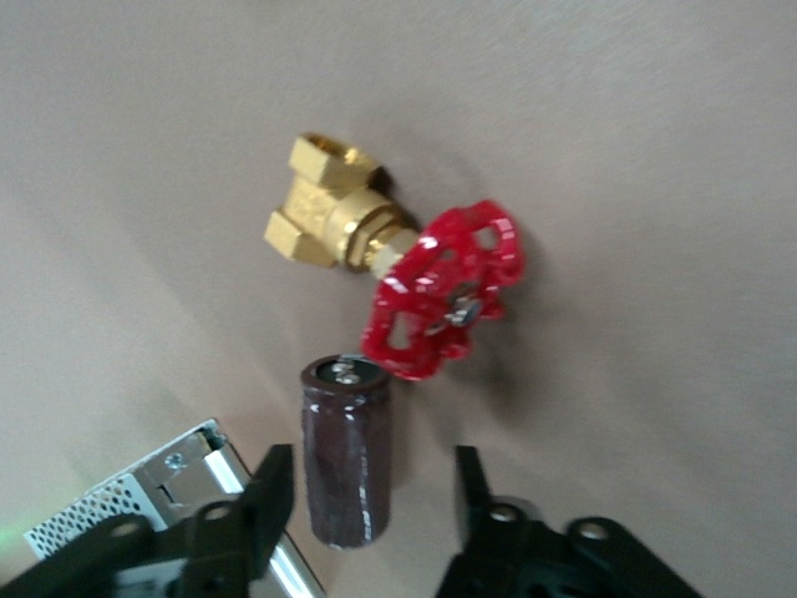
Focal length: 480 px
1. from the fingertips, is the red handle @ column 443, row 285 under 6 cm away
no
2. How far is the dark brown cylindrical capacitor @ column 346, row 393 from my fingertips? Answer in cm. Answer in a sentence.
The gap between the jaw tips and the dark brown cylindrical capacitor @ column 346, row 393 is about 4.0 cm.
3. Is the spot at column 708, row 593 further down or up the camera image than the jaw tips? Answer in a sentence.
In the camera image, the spot at column 708, row 593 appears further down.
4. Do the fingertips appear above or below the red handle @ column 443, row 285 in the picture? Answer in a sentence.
In the picture, the fingertips are below the red handle @ column 443, row 285.
